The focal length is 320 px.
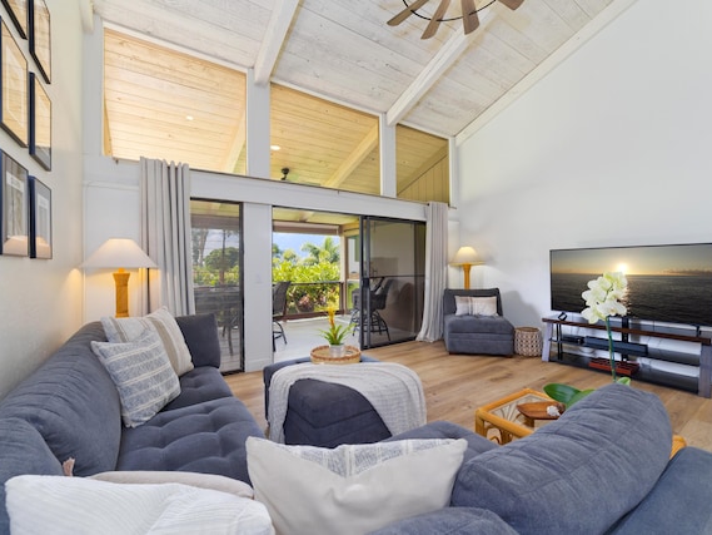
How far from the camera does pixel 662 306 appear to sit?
3.24 metres

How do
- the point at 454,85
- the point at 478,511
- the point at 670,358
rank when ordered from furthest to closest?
the point at 454,85, the point at 670,358, the point at 478,511

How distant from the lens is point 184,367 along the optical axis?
2073 millimetres

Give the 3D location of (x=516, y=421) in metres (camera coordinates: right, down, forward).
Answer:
(0.87, 0.84, 1.79)

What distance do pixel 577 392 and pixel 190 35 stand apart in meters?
4.12

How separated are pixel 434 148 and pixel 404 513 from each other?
5498 millimetres

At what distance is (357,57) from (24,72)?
3.08 m

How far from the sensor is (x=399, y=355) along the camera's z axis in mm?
4159

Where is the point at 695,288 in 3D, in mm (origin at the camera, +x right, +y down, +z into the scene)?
(3058, 192, 3061)

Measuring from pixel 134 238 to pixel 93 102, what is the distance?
1263 millimetres

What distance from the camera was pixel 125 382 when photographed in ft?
4.71

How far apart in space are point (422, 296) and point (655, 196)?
2869mm

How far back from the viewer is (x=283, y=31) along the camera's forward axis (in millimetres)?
2975

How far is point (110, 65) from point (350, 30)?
2399 mm

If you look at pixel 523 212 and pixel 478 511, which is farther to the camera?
pixel 523 212

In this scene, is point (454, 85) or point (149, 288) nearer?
point (149, 288)

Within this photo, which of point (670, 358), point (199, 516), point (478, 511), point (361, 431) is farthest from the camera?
point (670, 358)

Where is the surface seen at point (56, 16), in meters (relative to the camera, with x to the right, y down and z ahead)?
(-1.94, -1.62, 1.96)

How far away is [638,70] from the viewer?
3.64 metres

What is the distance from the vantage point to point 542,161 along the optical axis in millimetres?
4432

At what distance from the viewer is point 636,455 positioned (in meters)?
0.70

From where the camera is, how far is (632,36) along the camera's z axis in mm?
3681

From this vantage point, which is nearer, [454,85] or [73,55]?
[73,55]
